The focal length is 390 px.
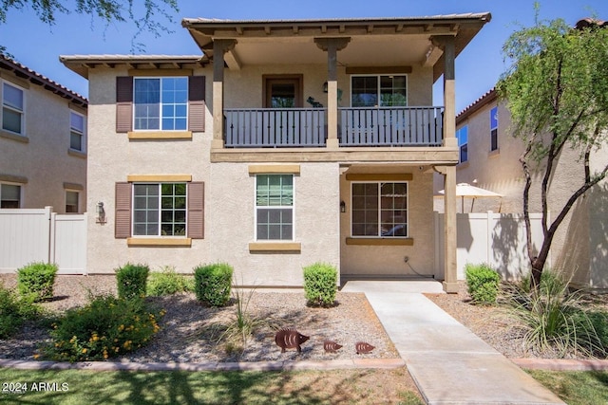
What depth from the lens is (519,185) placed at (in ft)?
43.8

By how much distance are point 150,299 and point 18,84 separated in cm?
990

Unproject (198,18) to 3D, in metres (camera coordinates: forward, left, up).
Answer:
(9.95, 2.68, 4.67)

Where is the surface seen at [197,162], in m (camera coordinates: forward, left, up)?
(12.19, 3.31, 1.24)

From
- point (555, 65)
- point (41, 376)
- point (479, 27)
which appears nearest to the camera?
point (41, 376)

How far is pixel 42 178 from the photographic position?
1459 cm

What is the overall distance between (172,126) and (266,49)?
3795mm

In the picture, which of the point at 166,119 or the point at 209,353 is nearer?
the point at 209,353

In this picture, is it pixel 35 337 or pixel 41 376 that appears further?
pixel 35 337

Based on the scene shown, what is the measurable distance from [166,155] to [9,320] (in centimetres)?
661

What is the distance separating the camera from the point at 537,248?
38.4ft

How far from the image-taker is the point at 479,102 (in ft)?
52.7

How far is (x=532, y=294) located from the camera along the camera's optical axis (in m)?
7.66

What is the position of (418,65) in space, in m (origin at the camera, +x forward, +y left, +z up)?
(12.12, -3.53, 4.22)

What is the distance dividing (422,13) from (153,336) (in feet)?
31.1

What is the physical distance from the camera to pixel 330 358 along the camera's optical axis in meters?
5.77

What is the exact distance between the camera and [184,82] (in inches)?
482

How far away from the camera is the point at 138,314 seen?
6.77 meters

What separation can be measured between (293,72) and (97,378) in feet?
32.3

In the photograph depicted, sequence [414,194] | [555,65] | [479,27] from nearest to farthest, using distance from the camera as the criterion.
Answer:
[555,65], [479,27], [414,194]

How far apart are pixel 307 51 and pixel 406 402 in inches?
377

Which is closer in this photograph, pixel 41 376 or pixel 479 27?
pixel 41 376

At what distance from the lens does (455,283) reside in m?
10.1
